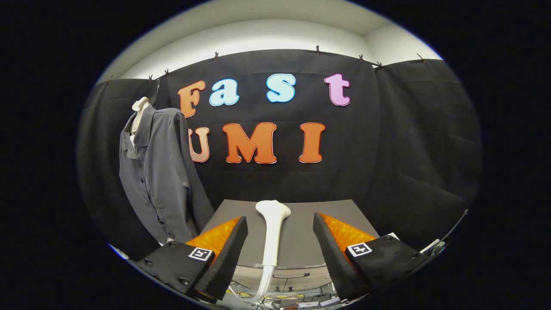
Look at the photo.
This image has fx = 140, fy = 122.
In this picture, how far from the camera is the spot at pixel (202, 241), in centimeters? The spot at pixel (202, 241) sits about 7.3 centimeters away.
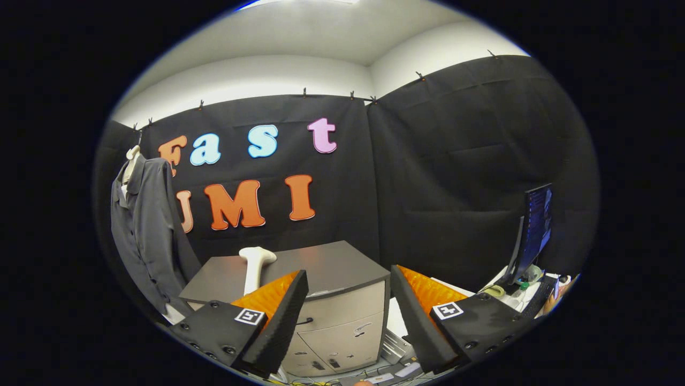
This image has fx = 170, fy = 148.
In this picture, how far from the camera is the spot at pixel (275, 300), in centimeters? The spot at pixel (275, 300) sits about 8.0 centimeters away.
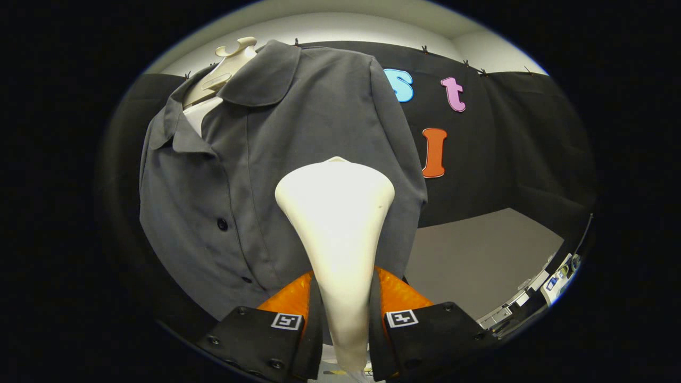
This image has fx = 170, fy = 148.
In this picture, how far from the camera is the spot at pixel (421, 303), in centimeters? The spot at pixel (421, 303) sits about 7.1 centimeters away.
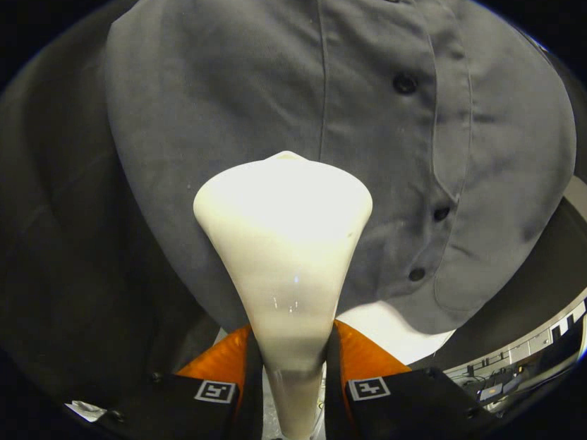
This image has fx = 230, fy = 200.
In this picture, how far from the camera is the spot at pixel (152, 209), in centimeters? The spot at pixel (152, 209) sits about 15.5 centimeters away.
